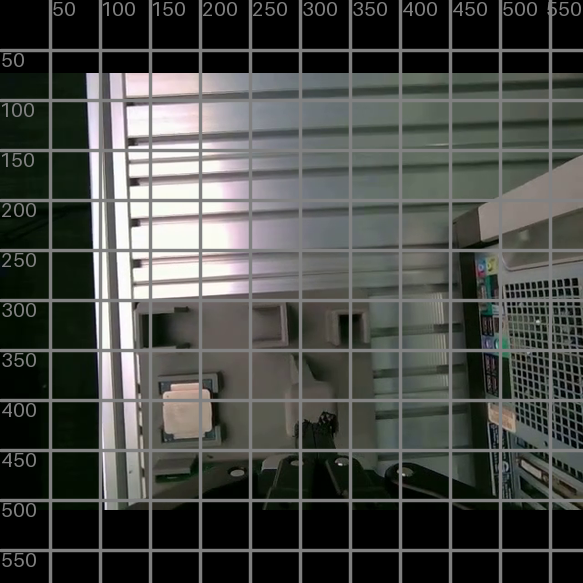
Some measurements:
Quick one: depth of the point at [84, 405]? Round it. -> 115 centimeters
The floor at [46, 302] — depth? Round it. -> 117 centimeters
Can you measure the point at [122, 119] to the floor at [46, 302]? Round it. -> 105 centimeters
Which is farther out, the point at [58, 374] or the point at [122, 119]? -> The point at [58, 374]
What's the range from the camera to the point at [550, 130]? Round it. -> 36 centimeters
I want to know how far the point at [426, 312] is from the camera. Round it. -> 35 centimeters
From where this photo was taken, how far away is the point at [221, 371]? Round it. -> 34 centimeters
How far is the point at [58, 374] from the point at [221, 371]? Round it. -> 108 centimeters
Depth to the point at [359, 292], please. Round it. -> 34 centimeters
